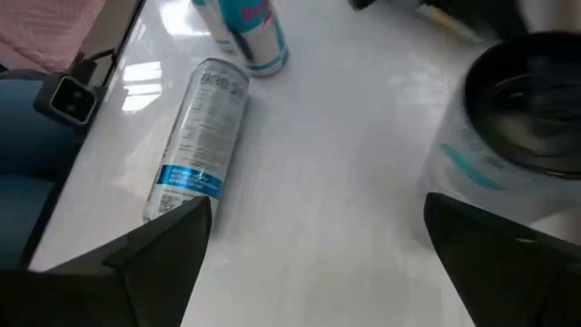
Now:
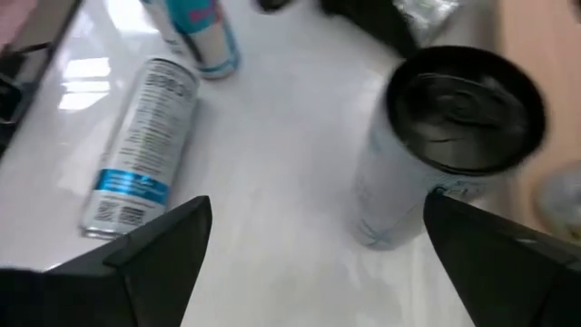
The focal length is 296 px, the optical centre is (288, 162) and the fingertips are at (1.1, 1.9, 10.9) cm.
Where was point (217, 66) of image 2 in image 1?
[267, 63]
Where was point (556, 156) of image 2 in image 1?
out of view
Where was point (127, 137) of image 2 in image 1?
[185, 134]
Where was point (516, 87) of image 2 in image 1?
out of view
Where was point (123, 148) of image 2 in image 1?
[181, 145]
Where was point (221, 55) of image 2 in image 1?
[271, 52]
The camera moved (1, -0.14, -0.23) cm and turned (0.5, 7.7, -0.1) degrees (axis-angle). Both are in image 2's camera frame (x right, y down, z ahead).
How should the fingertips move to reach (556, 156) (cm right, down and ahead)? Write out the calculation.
Same point in image 1: out of view, so can't triangulate
Estimated depth: about 19.9 cm
Right of the camera: about 18.2 cm
Down from the camera: about -0.4 cm
From the fingertips = (right, down, depth) - fingertips = (18.2, -0.4, 19.9) - (1.1, 1.9, 10.9) = (17.1, -2.3, 9.0) cm
If I closed now, would that point be between the fingertips? no
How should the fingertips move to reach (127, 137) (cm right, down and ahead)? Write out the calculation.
Same point in image 1: (185, 134)
Lens distortion: small
With the camera's turn undone = (185, 134) rotated by (-0.5, -7.7, 0.1) degrees = (138, 135)
Parallax in x = 138 - 127 = 11 px
Pixels from centre = 138 - 288 = -150 px
Depth = (focal length * move right - pixels from centre * move ahead) / parallax = (296 * 1 - (-150) * (-0.23)) / 11 = (296 - 34.5) / 11 = 261.5 / 11 = 23.8 cm
Right of the camera: about -13.1 cm
Down from the camera: about -2.0 cm
From the fingertips = (right, down, depth) - fingertips = (-13.1, -2.0, 23.8) - (1.1, 1.9, 10.9) = (-14.2, -3.9, 12.9) cm
If I closed now, would that point be between the fingertips? no
